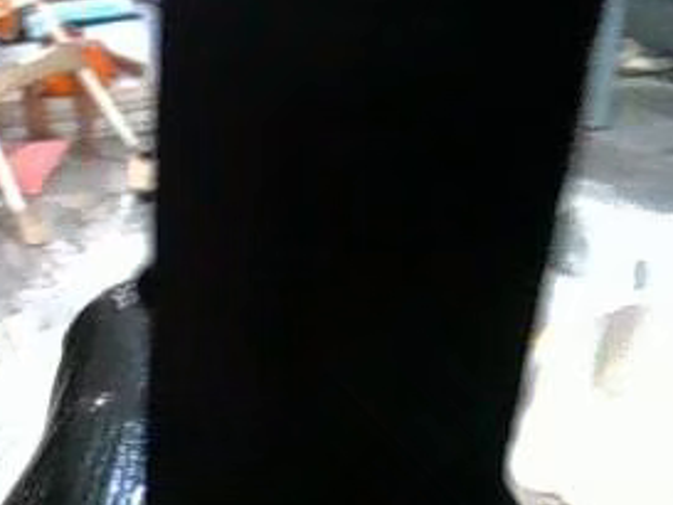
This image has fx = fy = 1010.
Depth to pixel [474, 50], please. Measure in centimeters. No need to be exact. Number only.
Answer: 5
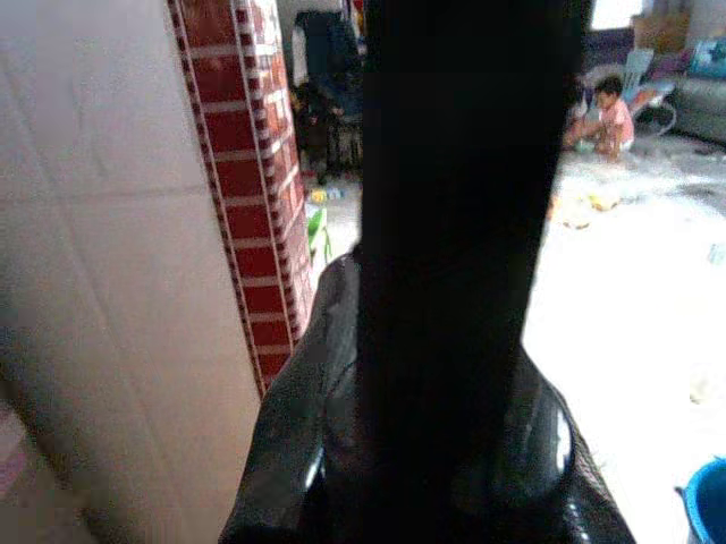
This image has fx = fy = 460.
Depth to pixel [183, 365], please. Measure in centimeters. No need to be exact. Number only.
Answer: 62
